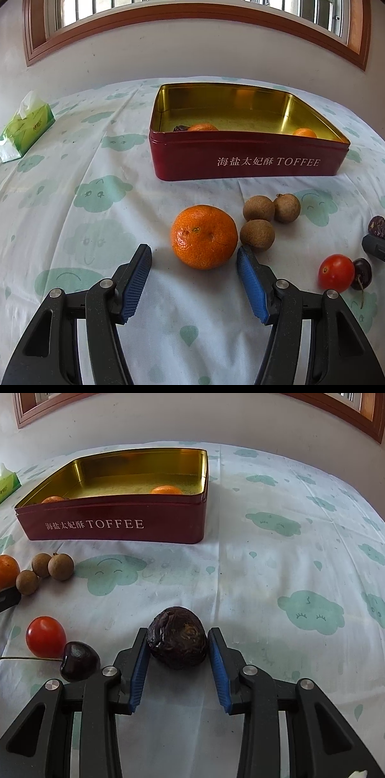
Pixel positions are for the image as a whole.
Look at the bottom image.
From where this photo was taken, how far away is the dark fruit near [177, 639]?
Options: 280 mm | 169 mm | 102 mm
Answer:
102 mm
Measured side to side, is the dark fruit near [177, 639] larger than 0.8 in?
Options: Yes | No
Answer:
Yes
